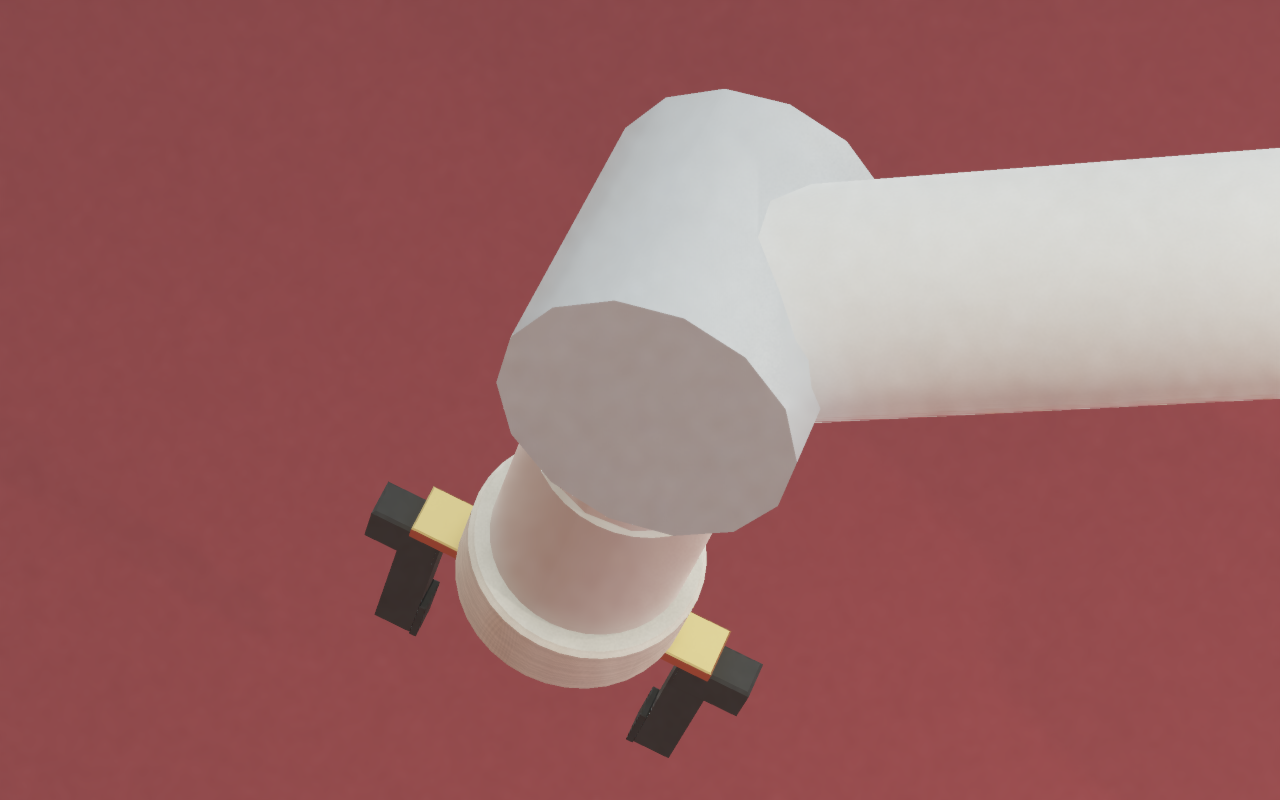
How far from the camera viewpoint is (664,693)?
0.982 m

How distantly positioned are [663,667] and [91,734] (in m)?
0.208

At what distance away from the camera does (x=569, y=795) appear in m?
1.118

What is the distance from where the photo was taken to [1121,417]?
1.256 m

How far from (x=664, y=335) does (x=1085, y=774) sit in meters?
0.427

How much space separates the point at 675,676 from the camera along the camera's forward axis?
968 mm

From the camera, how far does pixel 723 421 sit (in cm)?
77.2

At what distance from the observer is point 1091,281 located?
0.748 meters

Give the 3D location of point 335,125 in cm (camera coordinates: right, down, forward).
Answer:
(-13.2, -11.9, 137.5)

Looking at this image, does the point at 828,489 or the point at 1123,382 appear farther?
the point at 828,489

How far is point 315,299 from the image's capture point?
129.7cm

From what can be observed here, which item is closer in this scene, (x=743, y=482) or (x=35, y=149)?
(x=743, y=482)

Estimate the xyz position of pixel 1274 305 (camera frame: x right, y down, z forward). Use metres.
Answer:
(0.147, -0.022, 0.735)

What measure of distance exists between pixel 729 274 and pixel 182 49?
0.693m

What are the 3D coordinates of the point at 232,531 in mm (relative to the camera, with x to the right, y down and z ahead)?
(-155, 50, 1205)

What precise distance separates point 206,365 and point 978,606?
325mm

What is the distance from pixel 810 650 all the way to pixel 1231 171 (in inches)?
17.70

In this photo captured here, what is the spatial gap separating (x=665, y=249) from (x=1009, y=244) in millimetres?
83

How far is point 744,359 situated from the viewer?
755 millimetres

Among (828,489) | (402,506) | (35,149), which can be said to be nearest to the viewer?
(402,506)

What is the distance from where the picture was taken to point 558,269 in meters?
0.786

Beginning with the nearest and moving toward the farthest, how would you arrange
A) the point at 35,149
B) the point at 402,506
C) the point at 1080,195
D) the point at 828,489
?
the point at 1080,195
the point at 402,506
the point at 828,489
the point at 35,149
